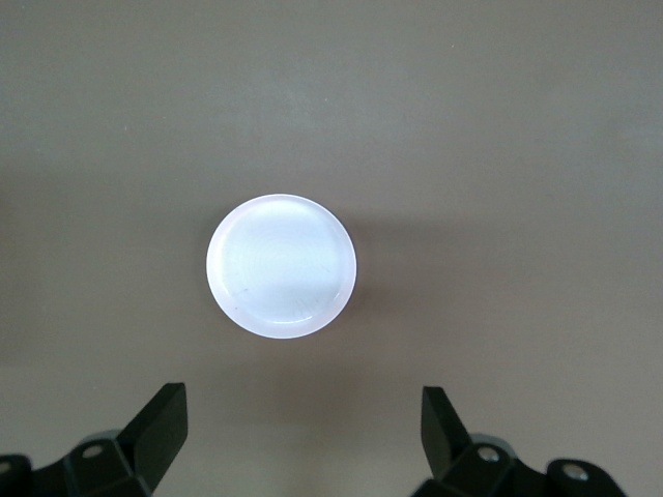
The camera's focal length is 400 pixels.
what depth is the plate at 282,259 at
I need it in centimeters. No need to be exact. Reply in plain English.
In camera coordinates, the plate at 282,259 has a depth of 51cm.

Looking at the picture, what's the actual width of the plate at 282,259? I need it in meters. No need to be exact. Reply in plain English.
Measured across, the plate at 282,259 comes to 0.18m.

